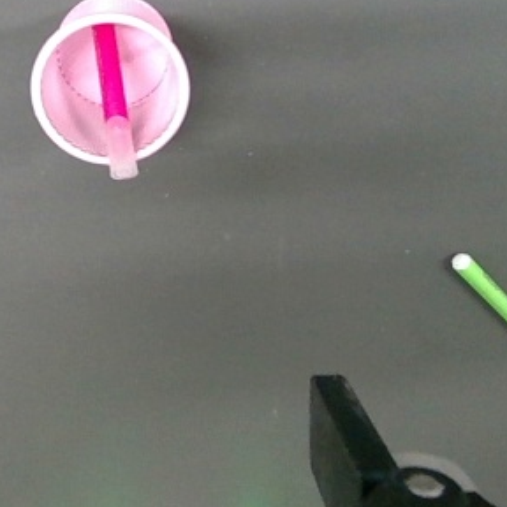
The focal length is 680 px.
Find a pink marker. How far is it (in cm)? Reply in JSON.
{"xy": [118, 129], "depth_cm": 38.8}
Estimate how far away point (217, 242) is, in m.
0.542
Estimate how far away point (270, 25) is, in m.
0.478
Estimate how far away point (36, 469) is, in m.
0.627
